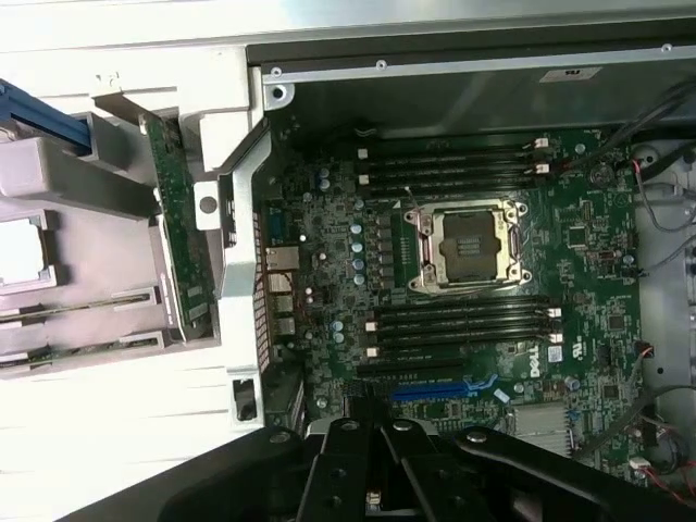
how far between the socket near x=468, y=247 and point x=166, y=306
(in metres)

Approximately 0.24 m.

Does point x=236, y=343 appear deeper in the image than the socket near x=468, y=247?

No.

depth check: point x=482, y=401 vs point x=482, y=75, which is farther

Point x=482, y=401.

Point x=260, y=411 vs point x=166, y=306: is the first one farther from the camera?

No.

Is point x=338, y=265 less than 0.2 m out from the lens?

No.

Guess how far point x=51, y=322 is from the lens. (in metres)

Approximately 0.36 m.

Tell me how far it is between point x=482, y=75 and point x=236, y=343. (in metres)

Approximately 0.19 m.

